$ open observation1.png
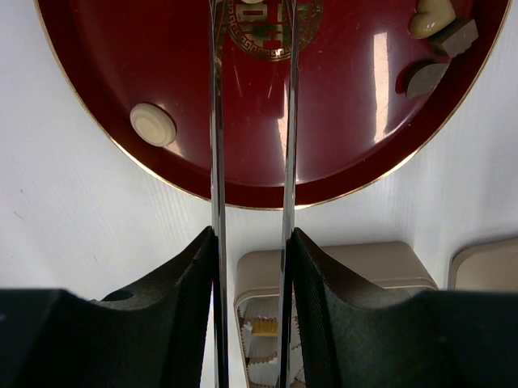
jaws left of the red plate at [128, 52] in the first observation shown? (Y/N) N.
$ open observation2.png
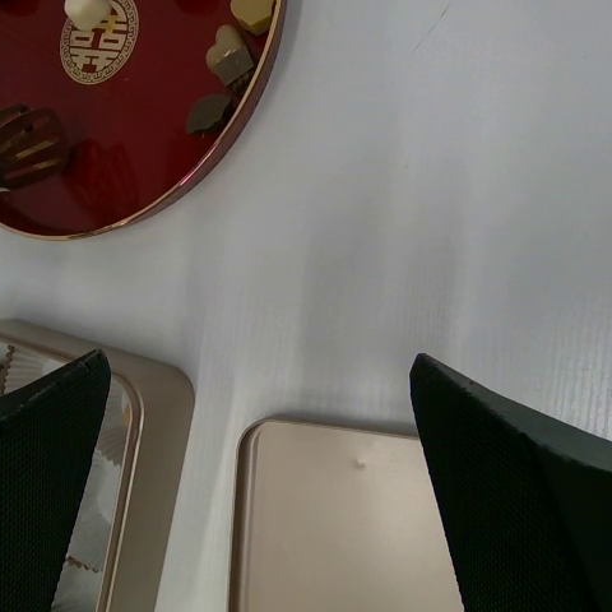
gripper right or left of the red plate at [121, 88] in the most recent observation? Right.
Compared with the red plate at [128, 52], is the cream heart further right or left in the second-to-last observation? Right.
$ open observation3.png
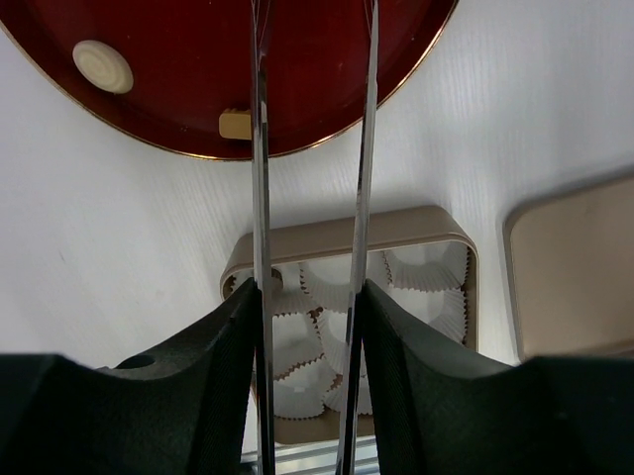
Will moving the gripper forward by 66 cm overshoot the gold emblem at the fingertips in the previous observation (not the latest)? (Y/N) Y.
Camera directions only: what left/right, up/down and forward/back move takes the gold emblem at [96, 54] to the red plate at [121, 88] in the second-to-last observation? Right: 2.2 cm, down: 3.0 cm, back: 1.1 cm.
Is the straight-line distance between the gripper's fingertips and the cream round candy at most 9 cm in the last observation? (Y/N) N.
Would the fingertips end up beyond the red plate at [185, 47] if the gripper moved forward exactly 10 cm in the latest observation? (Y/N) N.
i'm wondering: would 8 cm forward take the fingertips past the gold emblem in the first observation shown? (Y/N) N.
